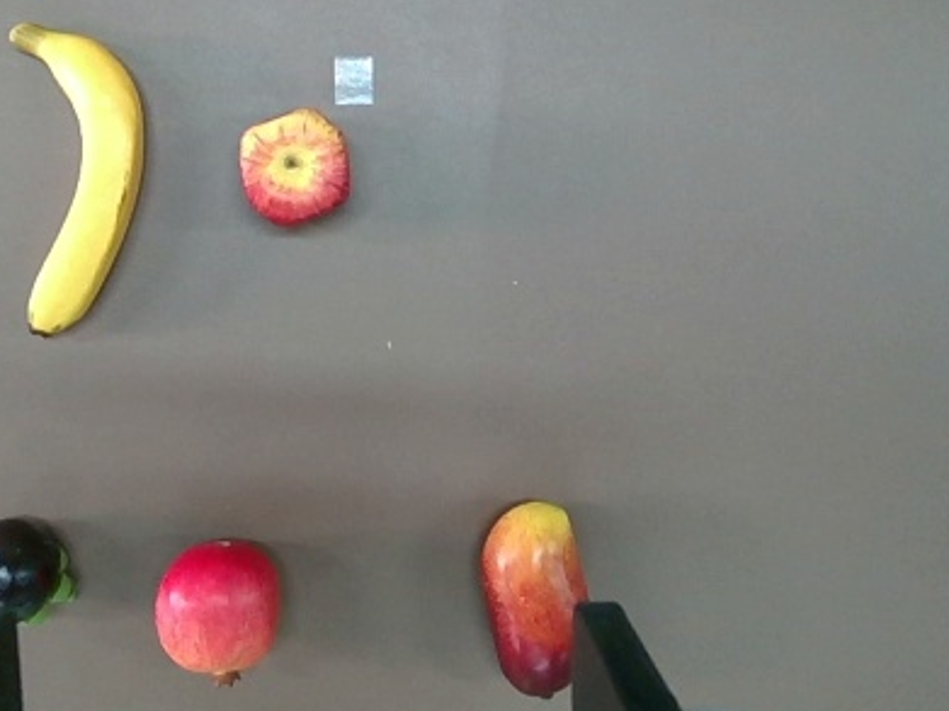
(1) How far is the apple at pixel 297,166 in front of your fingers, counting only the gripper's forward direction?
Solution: ~38.0 centimeters
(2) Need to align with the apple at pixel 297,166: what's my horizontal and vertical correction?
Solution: left by 2.7 centimeters, up by 9.0 centimeters
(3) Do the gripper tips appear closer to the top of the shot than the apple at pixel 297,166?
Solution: no
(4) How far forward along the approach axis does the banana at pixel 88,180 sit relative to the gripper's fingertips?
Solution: ~40.2 centimeters
